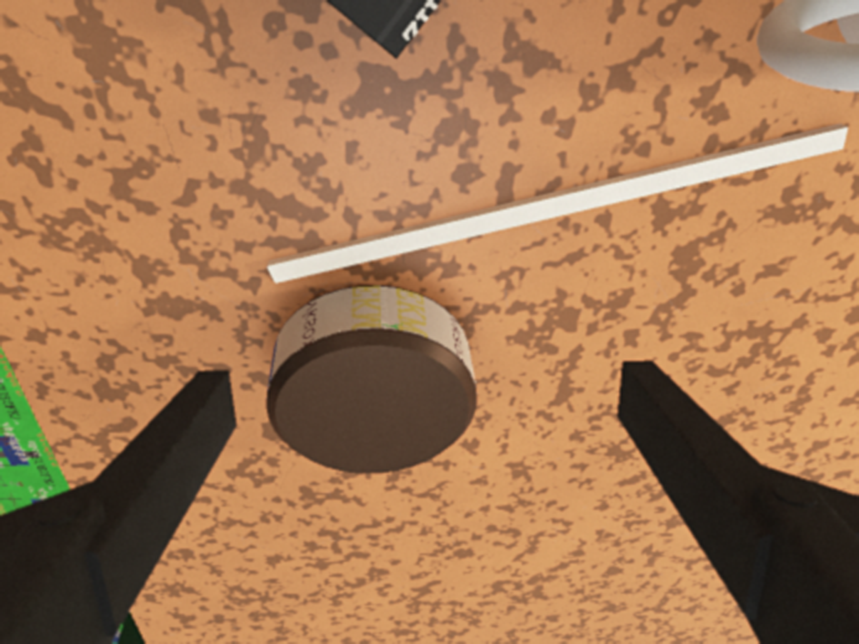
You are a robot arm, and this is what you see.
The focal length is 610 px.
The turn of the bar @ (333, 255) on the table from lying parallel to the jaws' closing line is 12 deg.
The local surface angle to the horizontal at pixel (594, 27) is 0 deg.
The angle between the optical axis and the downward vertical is 41 deg.
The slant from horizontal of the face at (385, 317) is 90 deg.
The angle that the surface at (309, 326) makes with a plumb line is 0 deg.
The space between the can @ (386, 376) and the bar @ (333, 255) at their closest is 0.010 m.
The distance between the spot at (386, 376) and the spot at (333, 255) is 0.050 m.
